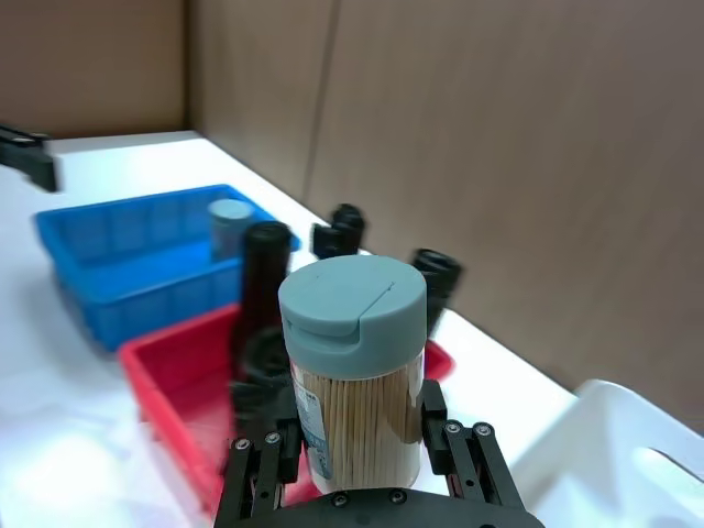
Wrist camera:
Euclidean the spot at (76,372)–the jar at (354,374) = 37.4 cm.
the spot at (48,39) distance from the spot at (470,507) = 90.0 cm.
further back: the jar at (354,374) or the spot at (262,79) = The spot at (262,79).
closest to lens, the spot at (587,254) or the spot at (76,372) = The spot at (76,372).
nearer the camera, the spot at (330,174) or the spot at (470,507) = The spot at (470,507).
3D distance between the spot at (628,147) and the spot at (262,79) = 57.2 cm.
